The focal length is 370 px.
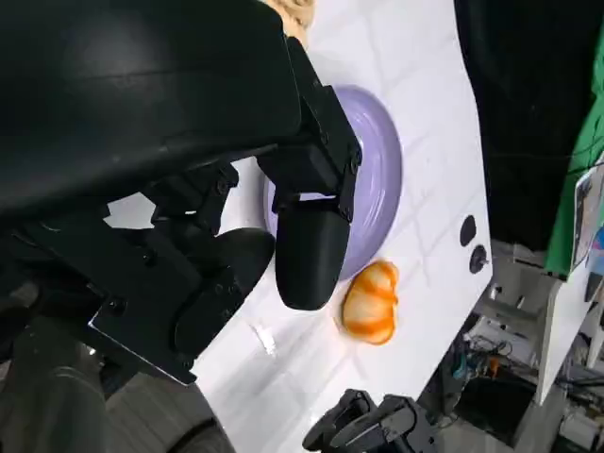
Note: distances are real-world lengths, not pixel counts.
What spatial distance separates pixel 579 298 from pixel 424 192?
1120 millimetres

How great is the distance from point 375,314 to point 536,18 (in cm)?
64.0

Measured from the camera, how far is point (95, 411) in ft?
1.45

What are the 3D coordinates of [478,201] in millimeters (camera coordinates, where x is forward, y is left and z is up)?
(671, -311, 48)

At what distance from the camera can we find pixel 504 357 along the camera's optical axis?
1962mm

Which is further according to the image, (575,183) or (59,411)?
(575,183)

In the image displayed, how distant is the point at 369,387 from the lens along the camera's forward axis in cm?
53.7

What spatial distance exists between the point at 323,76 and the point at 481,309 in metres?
1.46

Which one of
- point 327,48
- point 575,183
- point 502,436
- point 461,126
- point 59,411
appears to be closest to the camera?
point 327,48

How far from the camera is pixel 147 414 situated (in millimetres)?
925

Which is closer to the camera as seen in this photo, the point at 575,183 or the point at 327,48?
the point at 327,48

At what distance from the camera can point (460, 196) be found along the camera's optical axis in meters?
0.61

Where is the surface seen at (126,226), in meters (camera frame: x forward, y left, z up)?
(0.261, 0.127, 0.001)

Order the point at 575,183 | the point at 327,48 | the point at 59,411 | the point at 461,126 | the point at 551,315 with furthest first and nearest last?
the point at 551,315 > the point at 575,183 > the point at 461,126 > the point at 59,411 > the point at 327,48

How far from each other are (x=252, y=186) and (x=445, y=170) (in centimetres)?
35.6

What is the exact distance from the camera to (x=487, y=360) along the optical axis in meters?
2.01

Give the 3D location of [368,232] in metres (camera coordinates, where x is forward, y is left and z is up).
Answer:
(0.441, -0.073, -0.005)

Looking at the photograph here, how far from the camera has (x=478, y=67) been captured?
2.622 feet

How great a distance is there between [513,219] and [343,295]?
0.72 meters

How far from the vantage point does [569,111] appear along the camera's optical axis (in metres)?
0.74

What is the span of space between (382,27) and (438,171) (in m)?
0.23

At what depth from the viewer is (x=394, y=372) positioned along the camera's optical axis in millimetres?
583

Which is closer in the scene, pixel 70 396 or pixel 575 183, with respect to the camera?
pixel 70 396
